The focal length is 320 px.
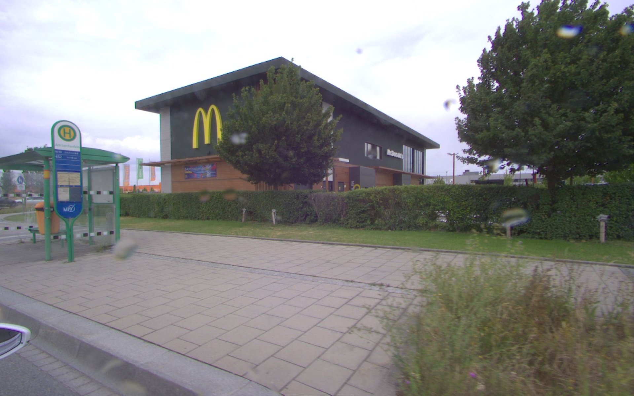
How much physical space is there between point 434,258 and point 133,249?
23.4 feet

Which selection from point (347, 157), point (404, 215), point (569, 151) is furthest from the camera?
point (347, 157)

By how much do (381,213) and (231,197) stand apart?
7376 mm

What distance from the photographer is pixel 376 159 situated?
119ft

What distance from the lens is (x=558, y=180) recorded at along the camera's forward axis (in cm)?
892

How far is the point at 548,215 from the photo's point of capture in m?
8.53

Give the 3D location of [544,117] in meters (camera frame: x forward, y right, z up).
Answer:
(7.27, 5.08, 1.87)

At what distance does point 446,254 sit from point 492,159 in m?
4.19

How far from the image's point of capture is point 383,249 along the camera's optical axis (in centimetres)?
746

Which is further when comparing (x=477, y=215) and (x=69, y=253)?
(x=477, y=215)

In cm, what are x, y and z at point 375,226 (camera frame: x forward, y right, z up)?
(1170, 209, -79)

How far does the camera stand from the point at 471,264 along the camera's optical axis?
19.1 ft

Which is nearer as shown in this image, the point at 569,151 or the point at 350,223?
the point at 569,151

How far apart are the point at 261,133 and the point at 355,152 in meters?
19.8

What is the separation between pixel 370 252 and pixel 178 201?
1338 centimetres

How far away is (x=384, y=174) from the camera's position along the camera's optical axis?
125ft

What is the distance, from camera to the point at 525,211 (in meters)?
8.97

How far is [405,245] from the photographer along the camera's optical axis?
7681 mm

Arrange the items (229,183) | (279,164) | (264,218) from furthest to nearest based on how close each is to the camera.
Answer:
(229,183), (264,218), (279,164)

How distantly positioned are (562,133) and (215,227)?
35.8 ft

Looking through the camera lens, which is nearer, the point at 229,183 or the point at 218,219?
the point at 218,219

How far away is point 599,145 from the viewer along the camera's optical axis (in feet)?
23.0

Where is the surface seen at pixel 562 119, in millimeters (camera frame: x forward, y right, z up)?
(6842, 5163, 1709)
